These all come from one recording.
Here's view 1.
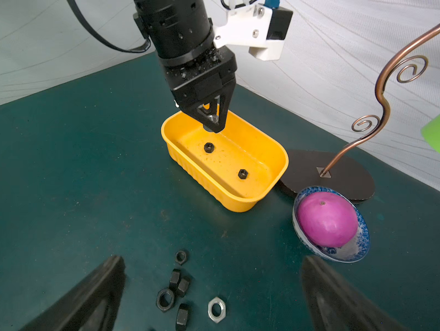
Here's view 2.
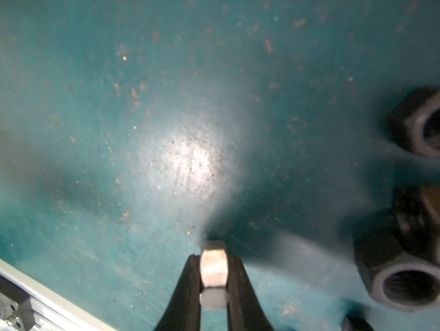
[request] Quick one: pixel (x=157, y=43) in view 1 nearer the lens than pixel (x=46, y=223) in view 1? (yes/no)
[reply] Yes
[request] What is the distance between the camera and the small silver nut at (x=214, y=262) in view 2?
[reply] Somewhere near 7.6 centimeters.
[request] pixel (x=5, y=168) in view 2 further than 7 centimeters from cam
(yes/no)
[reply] Yes
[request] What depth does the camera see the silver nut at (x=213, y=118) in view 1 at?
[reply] The depth is 24.1 centimeters.
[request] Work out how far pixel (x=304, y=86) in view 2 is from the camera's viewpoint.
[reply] The camera is 6.7 centimeters from pixel (x=304, y=86) in view 2.
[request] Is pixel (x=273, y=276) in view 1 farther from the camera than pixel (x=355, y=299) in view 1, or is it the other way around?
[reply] Pixel (x=273, y=276) in view 1 lies farther out.
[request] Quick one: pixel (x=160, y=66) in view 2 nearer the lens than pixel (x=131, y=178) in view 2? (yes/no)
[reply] Yes
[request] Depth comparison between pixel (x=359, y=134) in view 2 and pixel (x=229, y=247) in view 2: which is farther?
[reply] Looks like pixel (x=229, y=247) in view 2.
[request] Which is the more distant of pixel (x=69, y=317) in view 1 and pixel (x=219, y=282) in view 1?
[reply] Pixel (x=219, y=282) in view 1, by depth.
